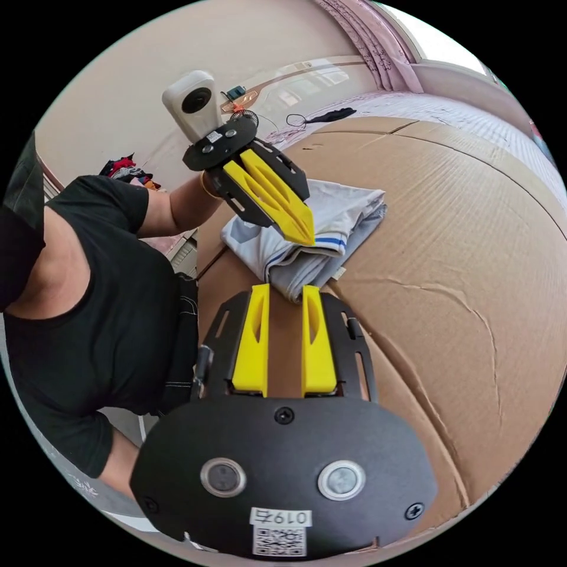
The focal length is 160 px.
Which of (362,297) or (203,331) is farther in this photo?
(203,331)

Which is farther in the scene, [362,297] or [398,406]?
[362,297]

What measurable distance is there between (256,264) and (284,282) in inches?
4.87

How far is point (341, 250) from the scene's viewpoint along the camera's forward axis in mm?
236

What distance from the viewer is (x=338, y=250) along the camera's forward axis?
0.780ft

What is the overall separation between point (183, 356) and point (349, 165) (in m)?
0.742

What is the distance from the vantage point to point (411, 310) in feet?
0.612

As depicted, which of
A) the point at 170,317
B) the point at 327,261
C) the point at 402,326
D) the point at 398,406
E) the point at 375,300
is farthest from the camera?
the point at 170,317

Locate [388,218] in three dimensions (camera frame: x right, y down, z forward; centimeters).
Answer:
(20.7, -13.6, 27.2)

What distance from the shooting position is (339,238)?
0.249 m

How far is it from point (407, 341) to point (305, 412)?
202mm

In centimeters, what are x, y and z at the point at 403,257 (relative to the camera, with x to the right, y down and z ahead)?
(19.4, -4.9, 22.5)

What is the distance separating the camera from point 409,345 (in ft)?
0.557

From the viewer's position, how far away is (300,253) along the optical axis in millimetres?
281

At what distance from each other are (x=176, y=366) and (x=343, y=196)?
56.1 cm

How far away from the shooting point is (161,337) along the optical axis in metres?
0.315

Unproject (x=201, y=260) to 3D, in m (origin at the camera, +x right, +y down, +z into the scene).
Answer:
(-0.330, -0.108, 0.618)

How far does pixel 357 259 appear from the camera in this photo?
26.9 cm

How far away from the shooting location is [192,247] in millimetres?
1427

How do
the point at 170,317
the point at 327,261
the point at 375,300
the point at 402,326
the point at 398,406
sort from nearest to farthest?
1. the point at 398,406
2. the point at 402,326
3. the point at 375,300
4. the point at 327,261
5. the point at 170,317

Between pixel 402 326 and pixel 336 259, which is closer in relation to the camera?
pixel 402 326

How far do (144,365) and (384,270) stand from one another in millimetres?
491

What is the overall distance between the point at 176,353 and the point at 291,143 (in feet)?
4.464
